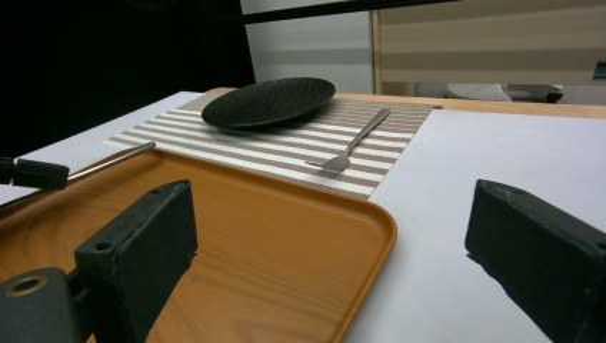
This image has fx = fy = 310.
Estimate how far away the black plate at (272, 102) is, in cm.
46.2
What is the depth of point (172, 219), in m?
0.079
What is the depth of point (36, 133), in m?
0.908
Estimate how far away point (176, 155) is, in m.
0.375
